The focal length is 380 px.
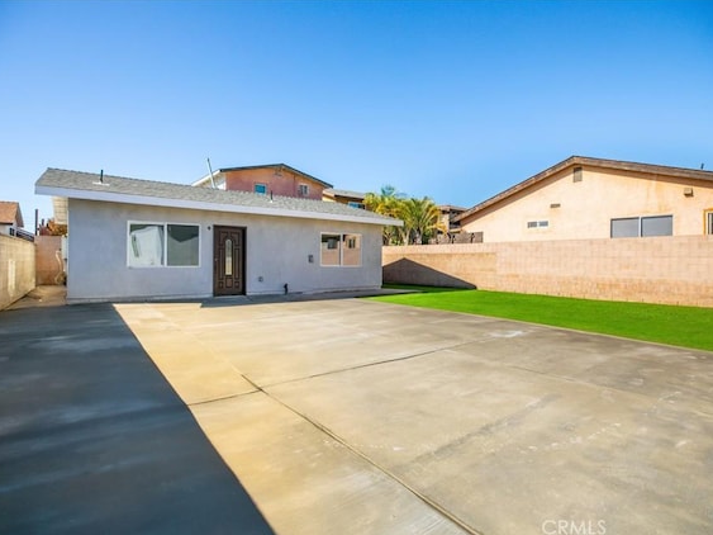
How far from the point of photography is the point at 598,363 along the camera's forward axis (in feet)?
15.5

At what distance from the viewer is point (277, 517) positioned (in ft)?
5.85

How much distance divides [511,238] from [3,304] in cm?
1808

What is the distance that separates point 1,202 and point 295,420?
39696 mm

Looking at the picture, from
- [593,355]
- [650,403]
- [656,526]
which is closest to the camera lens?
[656,526]

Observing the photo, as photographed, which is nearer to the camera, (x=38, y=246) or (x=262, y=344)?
(x=262, y=344)

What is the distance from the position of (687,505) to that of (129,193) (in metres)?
11.7

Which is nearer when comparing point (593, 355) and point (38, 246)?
point (593, 355)

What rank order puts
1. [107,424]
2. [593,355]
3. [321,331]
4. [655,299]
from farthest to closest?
[655,299]
[321,331]
[593,355]
[107,424]

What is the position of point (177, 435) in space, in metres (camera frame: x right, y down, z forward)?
(-1.26, 1.18, 2.64)

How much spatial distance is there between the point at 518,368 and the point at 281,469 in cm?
327

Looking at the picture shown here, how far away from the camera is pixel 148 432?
2.67 metres

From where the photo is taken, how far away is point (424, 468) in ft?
7.46

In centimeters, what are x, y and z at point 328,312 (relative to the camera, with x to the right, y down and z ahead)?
(-66, 106, 892)

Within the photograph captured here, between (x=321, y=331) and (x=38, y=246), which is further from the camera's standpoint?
(x=38, y=246)

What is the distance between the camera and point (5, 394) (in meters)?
3.35

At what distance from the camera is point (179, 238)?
11128 mm

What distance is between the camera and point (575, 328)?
716cm

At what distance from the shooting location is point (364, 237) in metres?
15.4

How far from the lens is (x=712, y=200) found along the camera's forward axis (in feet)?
40.1

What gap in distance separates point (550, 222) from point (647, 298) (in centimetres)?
640

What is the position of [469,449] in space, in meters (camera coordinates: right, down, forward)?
(0.75, 1.21, 2.52)

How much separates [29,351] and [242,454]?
4293mm
